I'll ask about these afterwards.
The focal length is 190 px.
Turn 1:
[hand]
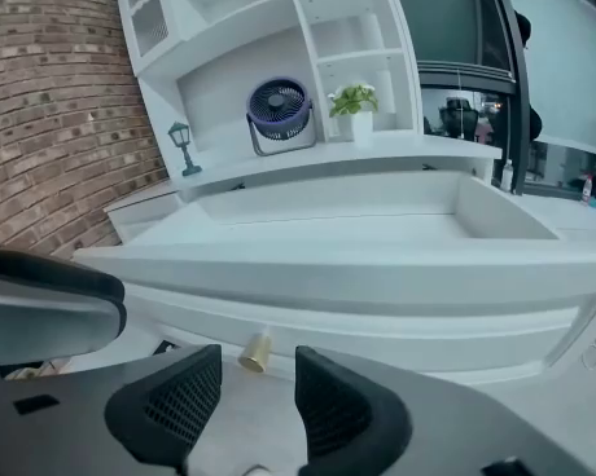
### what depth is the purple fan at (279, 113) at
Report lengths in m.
About 0.438 m.

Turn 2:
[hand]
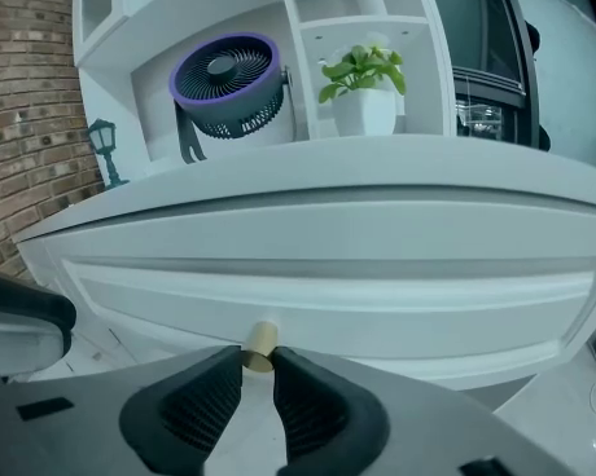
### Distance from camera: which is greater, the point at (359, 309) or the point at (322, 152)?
The point at (359, 309).

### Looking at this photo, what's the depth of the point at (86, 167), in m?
About 0.473 m.

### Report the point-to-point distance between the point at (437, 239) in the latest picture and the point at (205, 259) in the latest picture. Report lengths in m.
About 0.126 m.

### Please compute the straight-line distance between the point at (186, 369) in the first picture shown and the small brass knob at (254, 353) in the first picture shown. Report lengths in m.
About 0.064 m.

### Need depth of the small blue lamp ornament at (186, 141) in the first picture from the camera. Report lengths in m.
About 0.562 m.

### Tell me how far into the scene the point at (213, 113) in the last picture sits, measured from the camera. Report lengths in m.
About 0.201 m.

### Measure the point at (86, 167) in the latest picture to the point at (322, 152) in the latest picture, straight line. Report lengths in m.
About 0.936 m.

